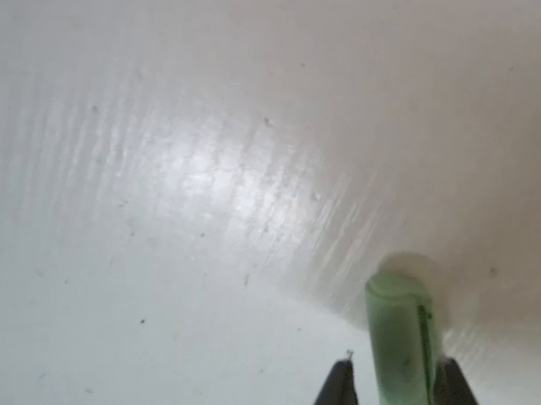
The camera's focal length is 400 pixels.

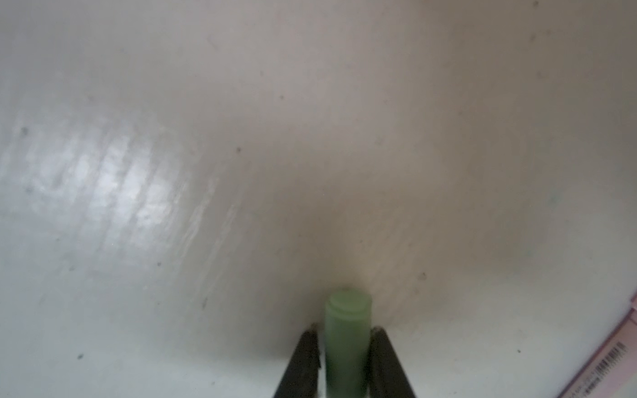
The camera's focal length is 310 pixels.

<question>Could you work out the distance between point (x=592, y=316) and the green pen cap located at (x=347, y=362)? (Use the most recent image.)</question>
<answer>About 11.2 cm.</answer>
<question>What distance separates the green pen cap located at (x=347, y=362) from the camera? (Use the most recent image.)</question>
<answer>8.9 cm from the camera.</answer>
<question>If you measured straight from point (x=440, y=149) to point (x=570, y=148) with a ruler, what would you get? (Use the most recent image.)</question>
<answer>About 4.4 cm.</answer>
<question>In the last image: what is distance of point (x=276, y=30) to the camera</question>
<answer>I'd say 6.2 cm.</answer>
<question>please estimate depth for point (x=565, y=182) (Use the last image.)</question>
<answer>It's 9.1 cm away.</answer>
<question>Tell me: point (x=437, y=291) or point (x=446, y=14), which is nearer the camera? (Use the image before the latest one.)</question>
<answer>Going with point (x=446, y=14).</answer>
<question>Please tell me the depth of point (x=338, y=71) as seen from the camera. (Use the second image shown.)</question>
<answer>Somewhere near 6.7 cm.</answer>
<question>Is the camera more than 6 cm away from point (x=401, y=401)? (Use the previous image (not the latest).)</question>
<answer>Yes</answer>
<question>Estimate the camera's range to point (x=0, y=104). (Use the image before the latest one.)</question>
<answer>I'd say 11.2 cm.</answer>
